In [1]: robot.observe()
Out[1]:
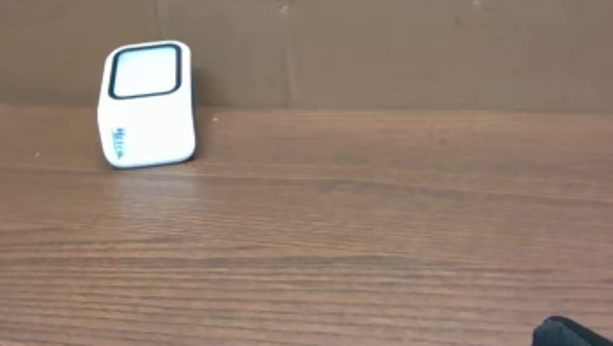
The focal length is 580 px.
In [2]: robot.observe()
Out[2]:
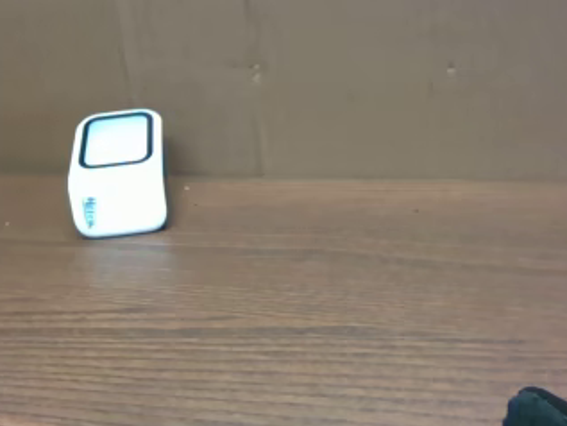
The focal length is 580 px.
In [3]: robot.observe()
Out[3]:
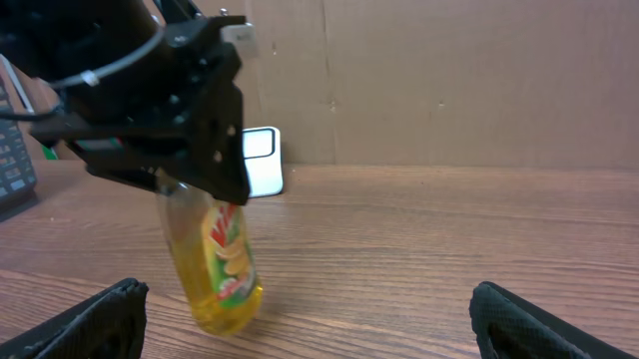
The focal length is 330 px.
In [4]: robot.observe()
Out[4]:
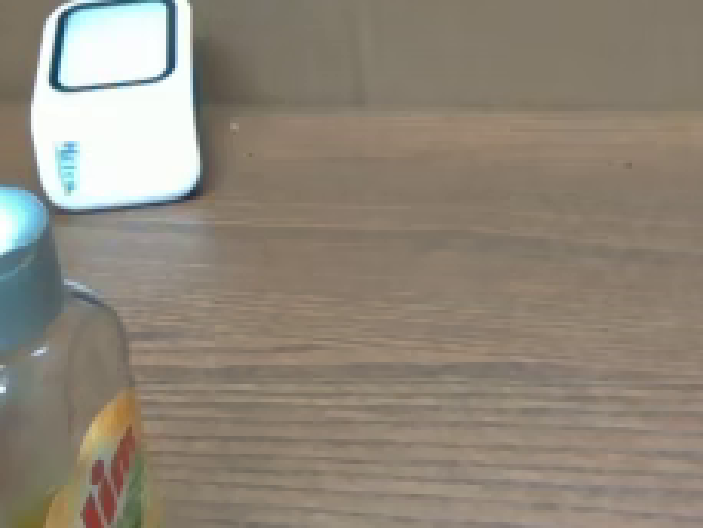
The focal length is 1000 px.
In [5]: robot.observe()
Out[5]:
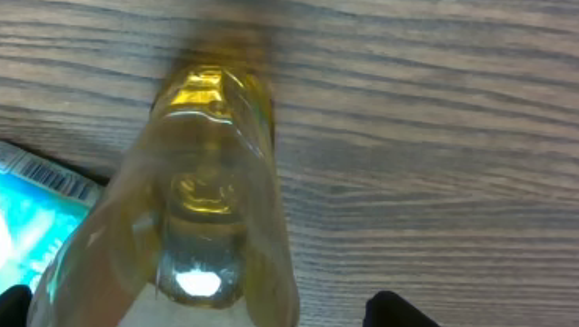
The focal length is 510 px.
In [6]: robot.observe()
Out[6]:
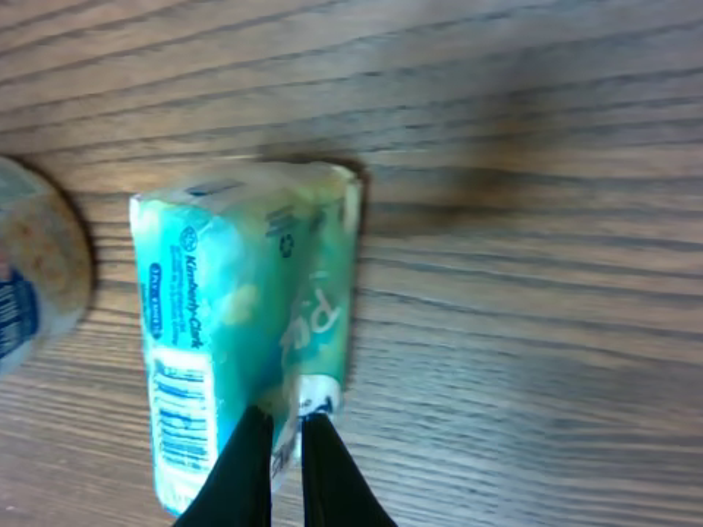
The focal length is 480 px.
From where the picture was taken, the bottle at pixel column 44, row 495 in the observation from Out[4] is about 22.0 cm away.
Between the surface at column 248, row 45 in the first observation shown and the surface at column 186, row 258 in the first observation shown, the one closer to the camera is the surface at column 186, row 258 in the first observation shown.
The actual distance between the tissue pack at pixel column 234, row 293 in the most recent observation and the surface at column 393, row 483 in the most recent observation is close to 10.6 cm.
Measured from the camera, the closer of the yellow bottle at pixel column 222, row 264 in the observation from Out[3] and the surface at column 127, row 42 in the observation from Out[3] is the surface at column 127, row 42 in the observation from Out[3].
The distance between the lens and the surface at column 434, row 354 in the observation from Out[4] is 42.1 cm.
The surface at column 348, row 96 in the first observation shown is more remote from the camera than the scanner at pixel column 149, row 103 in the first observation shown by 11.0 cm.
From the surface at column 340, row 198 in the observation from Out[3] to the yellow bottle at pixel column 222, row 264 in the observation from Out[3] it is 32.5 cm.
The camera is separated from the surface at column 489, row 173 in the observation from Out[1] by 50.3 cm.
